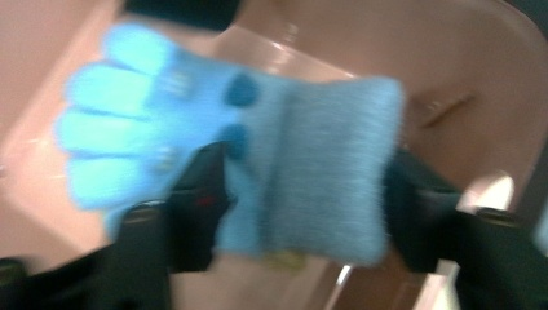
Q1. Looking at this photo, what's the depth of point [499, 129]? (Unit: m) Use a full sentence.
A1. Along the camera's viewing axis, point [499, 129] is 0.103 meters out.

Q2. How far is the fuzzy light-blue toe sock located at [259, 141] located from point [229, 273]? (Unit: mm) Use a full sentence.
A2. The Euclidean distance from the fuzzy light-blue toe sock located at [259, 141] to point [229, 273] measures 89 millimeters.

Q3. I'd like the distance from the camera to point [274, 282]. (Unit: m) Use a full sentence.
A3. The z-distance from the camera to point [274, 282] is 0.152 meters.

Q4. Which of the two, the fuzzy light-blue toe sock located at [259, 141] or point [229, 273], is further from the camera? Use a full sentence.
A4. Of the pair the fuzzy light-blue toe sock located at [259, 141] and point [229, 273], the one farther out is point [229, 273].

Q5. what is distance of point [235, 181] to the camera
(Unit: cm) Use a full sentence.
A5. The camera sees point [235, 181] at a depth of 9.4 centimeters.

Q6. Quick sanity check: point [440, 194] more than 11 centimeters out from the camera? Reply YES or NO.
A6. NO

